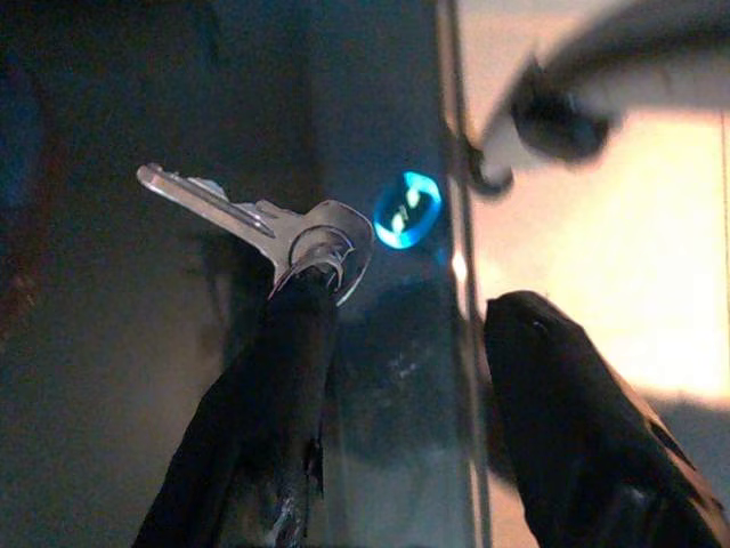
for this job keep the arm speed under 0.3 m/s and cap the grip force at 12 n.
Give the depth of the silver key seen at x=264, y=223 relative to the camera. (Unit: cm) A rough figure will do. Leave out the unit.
14
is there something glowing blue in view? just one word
yes
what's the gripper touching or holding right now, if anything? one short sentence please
the left black finger looks to be touching a silver key.
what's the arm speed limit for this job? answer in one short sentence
the arm speed has to stay under 0.3 m/s.
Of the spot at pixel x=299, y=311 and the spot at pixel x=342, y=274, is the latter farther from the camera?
yes
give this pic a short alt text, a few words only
silver key at a black gripper fingertip
